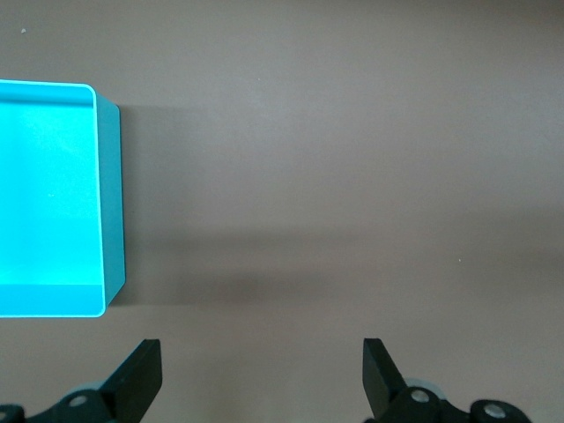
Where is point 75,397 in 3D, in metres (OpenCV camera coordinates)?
(-0.064, 0.056, 0.104)

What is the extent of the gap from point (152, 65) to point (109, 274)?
12.75 inches

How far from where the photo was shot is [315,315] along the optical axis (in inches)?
24.35

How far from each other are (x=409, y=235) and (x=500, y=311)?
0.806ft

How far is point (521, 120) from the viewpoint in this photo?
582 millimetres

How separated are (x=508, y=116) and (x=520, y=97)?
36 millimetres

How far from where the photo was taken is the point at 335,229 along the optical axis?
1.942 ft

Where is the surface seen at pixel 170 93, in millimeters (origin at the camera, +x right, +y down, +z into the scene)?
(-178, -189, 530)

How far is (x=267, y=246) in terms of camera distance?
58.8cm

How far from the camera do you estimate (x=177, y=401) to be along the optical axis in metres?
0.629

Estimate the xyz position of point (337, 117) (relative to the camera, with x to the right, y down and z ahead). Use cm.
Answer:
(8.5, -15.9, 55.7)

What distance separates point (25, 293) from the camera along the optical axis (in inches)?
20.92

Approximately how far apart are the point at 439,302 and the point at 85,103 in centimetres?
68.4

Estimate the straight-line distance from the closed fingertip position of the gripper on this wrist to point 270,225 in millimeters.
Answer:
420

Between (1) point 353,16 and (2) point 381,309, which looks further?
(2) point 381,309

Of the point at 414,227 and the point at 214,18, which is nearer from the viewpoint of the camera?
the point at 214,18

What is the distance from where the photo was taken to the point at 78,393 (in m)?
0.106

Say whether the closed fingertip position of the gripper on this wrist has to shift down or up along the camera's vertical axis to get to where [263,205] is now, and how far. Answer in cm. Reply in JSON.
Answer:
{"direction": "up", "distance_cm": 7.8}

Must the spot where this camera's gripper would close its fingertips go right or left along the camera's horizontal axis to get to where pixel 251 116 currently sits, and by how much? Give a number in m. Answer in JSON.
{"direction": "left", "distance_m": 0.043}

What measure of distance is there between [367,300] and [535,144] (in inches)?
15.80

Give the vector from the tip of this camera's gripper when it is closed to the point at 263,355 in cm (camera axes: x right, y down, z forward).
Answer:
(-3.0, 19.5, 46.1)

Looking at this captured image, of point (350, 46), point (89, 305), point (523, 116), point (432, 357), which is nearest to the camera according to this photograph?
point (89, 305)

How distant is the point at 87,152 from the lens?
532 mm

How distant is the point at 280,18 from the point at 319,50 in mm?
76

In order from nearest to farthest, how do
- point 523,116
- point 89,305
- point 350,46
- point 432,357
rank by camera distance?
1. point 89,305
2. point 350,46
3. point 523,116
4. point 432,357

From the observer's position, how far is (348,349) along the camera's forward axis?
63.7 centimetres

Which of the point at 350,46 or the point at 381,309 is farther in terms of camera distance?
the point at 381,309
